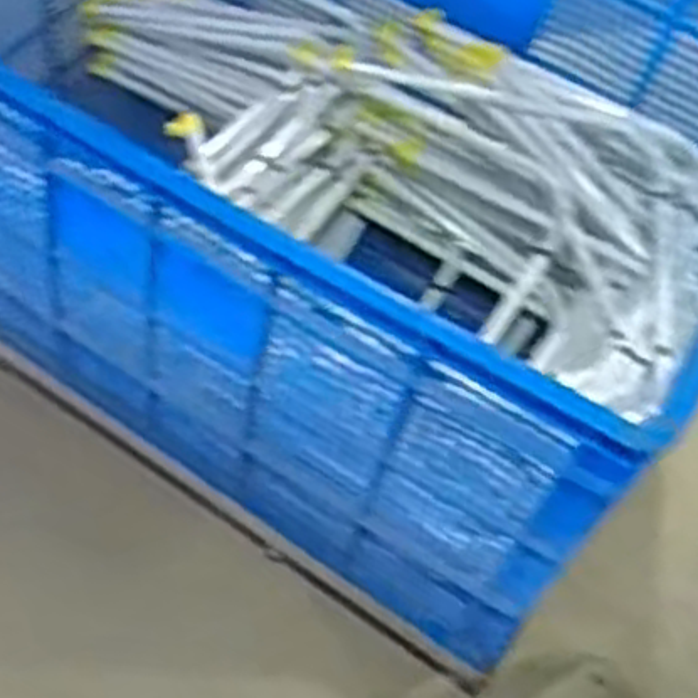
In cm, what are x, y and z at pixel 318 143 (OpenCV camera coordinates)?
(-4.2, -27.9, 155.8)

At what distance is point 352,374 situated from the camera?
3.829 ft

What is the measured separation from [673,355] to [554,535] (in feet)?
0.92

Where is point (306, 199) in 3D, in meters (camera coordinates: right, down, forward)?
(-0.058, -0.204, 1.564)

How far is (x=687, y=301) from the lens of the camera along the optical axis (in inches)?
56.03

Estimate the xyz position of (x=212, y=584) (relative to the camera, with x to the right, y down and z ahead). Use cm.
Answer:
(-18.3, 31.5, 153.5)

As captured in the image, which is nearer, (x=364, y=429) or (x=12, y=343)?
(x=364, y=429)

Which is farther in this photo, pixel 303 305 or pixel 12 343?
pixel 12 343

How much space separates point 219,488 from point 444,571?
33.7 cm

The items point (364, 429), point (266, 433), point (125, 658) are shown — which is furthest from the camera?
point (125, 658)

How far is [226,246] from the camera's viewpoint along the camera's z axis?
3.634 feet

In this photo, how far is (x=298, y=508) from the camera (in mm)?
1437

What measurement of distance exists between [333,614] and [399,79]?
2.305ft

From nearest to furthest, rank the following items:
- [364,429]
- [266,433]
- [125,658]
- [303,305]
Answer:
[303,305], [364,429], [266,433], [125,658]

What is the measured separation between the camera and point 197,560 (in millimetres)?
1541

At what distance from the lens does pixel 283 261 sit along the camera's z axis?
1.07 m

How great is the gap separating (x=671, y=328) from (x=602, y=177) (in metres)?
0.28

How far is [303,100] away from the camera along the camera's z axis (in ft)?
5.09

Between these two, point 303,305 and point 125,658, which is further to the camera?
point 125,658

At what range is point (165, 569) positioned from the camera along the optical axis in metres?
1.54

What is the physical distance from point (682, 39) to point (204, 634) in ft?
3.15

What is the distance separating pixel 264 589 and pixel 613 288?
589 millimetres

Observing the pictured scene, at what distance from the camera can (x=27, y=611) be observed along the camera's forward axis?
4.994 feet
